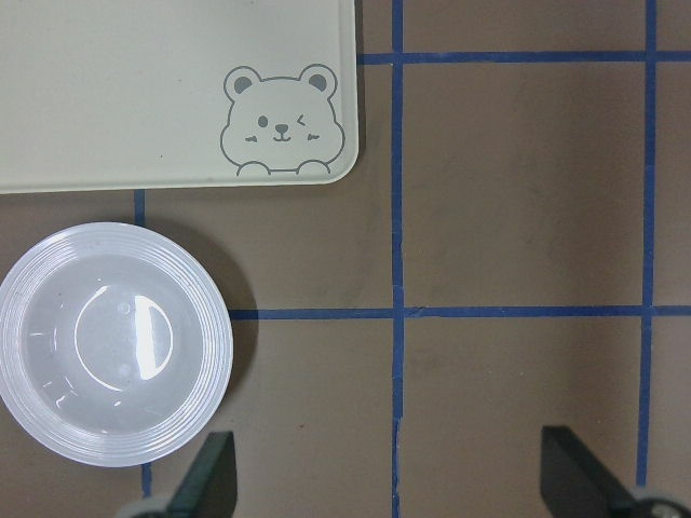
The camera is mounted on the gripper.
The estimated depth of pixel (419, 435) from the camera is 0.486 m.
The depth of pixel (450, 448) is 0.487 m.
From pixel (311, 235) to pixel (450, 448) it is 0.248 m.
